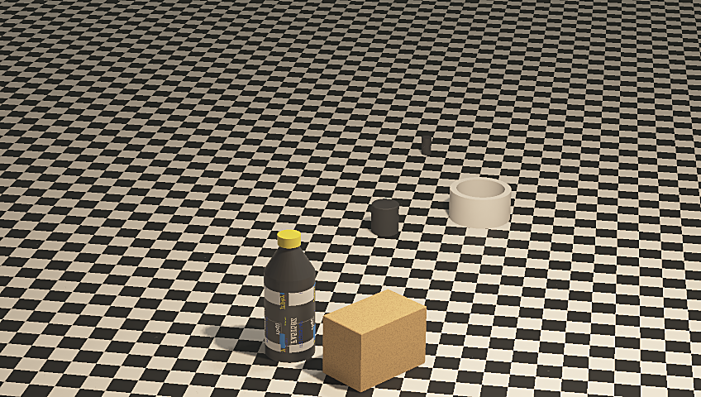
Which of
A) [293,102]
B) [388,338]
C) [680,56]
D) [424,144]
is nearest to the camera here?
[388,338]

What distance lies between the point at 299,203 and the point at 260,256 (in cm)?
21.2

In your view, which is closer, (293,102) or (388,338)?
(388,338)

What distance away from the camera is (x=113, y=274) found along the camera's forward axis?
7.428 ft

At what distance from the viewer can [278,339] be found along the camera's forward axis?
2.010 m

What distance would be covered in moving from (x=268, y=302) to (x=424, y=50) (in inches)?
54.76

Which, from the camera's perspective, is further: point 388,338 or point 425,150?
point 425,150

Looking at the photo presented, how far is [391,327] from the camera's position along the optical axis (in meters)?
1.954

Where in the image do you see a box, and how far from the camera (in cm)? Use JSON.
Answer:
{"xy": [374, 340], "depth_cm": 193.8}

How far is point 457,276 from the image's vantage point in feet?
7.431

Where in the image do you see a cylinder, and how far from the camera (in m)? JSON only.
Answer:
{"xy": [384, 217], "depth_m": 2.383}

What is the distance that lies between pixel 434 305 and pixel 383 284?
9.7 centimetres

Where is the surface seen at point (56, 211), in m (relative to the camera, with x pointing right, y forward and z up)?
(-0.465, 2.478, -0.020)

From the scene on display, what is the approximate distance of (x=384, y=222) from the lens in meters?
2.385

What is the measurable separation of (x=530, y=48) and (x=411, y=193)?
2.847 feet

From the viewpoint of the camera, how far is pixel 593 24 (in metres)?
3.490

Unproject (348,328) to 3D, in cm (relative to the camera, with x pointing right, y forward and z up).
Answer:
(-0.3, 193.4, -16.1)

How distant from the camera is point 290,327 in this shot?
2.001 meters

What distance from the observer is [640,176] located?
8.648 feet
